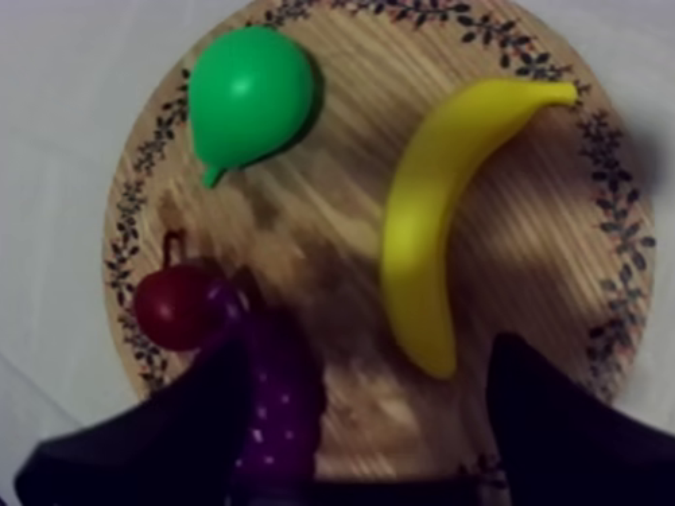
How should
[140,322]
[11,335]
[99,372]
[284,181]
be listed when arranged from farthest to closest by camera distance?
[11,335], [99,372], [284,181], [140,322]

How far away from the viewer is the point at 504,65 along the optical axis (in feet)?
0.768

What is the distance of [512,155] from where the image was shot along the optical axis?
0.237 meters

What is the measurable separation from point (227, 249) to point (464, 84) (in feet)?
0.506

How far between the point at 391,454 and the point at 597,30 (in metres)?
0.246

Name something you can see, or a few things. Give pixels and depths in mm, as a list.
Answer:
- red fruit (174, 306): 250 mm
- pear (248, 96): 229 mm
- board (325, 229): 270 mm
- banana (441, 215): 220 mm
- grapes (280, 405): 229 mm

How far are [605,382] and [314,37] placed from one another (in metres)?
0.232

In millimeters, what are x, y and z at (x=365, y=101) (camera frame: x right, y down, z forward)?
(14, -79, 265)

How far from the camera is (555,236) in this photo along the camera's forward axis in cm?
22.8

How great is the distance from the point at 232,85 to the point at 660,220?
0.214 metres

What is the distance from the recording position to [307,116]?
27.5 cm

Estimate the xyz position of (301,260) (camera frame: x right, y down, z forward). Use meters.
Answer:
(-0.019, 0.004, 0.274)

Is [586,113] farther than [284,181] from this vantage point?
No

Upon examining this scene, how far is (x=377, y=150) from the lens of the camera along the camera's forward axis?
0.262 metres

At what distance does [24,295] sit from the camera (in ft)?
1.142

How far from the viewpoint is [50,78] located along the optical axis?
0.348m

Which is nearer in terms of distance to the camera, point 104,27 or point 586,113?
point 586,113

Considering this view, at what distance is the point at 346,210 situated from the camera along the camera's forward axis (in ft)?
0.875
